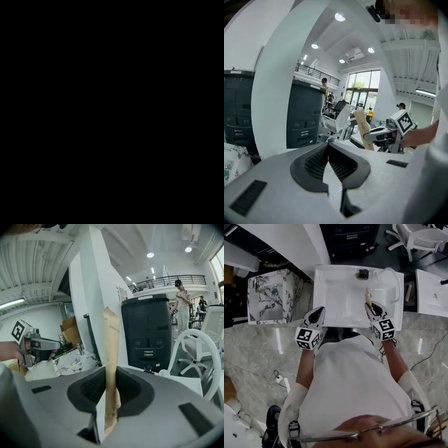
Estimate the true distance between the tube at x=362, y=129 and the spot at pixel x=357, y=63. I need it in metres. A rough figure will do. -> 6.8
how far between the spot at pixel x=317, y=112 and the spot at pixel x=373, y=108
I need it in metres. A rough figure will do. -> 5.1
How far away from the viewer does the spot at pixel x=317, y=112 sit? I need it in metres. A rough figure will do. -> 0.9
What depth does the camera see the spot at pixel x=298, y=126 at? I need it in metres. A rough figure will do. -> 0.7
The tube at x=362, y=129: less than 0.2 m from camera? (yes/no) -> No.
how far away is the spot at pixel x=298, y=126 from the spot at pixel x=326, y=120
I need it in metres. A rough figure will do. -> 0.7
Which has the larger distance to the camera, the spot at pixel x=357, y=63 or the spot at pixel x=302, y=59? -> spot at pixel x=357, y=63
